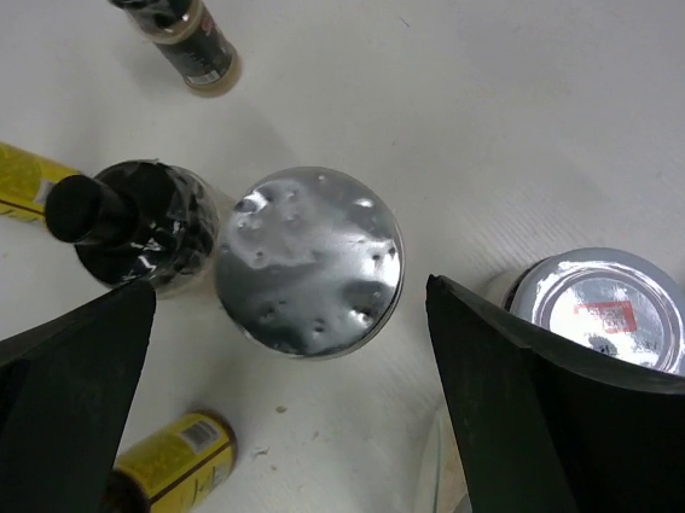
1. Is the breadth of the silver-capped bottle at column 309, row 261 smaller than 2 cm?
no
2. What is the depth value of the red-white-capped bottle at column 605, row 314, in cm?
About 16.9 cm from the camera.
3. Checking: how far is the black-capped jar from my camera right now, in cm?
Its depth is about 18.3 cm.
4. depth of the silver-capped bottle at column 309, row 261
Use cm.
That's 13.7 cm.
